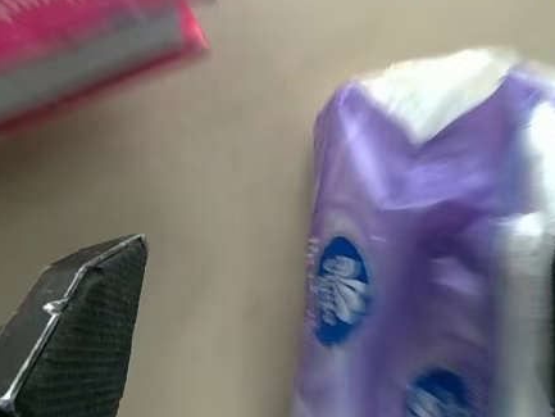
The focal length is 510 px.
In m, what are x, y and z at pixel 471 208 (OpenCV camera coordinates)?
(0.040, 0.000, 0.104)

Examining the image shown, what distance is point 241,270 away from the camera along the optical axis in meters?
0.148

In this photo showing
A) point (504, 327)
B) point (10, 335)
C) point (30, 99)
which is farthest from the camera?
point (30, 99)

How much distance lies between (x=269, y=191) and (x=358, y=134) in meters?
0.040

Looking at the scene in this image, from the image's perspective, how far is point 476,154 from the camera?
112 millimetres

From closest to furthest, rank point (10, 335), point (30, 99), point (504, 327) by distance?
point (10, 335)
point (504, 327)
point (30, 99)

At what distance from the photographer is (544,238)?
0.288 feet

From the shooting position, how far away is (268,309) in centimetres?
14.6

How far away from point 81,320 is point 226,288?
0.245 ft

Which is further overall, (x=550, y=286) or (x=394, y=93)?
(x=394, y=93)

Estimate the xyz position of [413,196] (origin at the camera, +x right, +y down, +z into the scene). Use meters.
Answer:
(0.030, -0.003, 0.113)

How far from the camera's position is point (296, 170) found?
0.164 meters

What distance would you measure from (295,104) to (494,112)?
7.0cm

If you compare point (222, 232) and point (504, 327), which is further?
point (222, 232)

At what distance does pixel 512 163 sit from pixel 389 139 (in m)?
0.033

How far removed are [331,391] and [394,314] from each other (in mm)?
24

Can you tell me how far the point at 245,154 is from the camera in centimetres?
16.1

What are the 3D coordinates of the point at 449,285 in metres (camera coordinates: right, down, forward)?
(0.037, 0.016, 0.109)

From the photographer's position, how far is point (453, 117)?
125 millimetres

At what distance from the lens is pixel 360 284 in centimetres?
11.5

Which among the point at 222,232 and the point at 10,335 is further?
the point at 222,232

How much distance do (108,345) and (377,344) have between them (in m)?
0.057

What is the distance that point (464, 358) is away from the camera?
0.106 meters
